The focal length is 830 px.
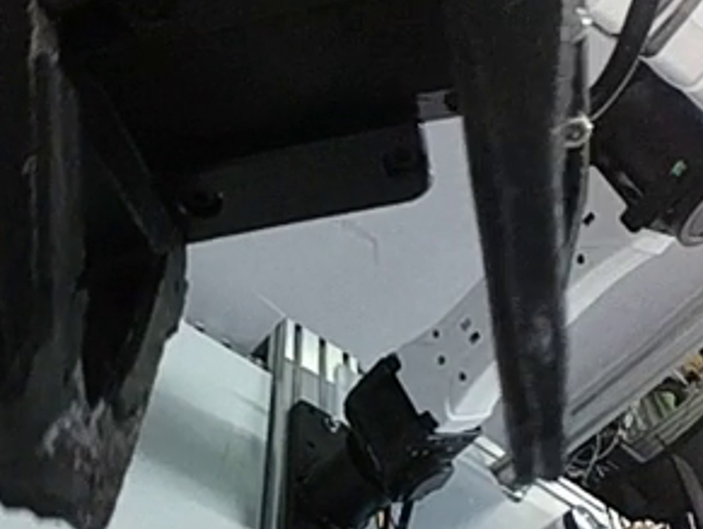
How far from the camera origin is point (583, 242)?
451mm

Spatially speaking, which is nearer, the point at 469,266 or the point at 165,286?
the point at 165,286

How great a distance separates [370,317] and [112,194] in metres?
0.650

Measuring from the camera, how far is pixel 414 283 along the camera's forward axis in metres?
0.757

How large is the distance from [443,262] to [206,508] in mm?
315

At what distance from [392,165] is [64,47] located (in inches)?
2.57

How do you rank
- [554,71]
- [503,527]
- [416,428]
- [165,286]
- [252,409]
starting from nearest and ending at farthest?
[554,71] < [165,286] < [416,428] < [252,409] < [503,527]

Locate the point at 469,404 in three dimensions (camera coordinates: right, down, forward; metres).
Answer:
(0.076, 0.088, 0.518)

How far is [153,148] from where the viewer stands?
148 mm

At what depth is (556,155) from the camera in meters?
0.096

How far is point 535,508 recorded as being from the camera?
87.1cm

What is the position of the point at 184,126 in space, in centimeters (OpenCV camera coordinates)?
(-3.0, -2.5, 14.7)

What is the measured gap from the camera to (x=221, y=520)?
0.561 meters

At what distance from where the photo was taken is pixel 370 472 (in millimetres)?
576

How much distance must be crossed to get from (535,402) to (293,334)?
66.4 cm

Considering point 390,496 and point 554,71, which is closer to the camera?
point 554,71

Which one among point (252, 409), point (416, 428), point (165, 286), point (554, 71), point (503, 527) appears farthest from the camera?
point (503, 527)

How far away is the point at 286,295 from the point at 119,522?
0.298 m

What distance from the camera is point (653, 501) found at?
187.2 centimetres

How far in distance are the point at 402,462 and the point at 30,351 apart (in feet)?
1.532

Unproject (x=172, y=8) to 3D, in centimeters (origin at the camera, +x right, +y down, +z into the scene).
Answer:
(-2.7, -4.0, 12.3)

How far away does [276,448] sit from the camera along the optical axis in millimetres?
649

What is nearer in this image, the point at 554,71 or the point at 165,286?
the point at 554,71
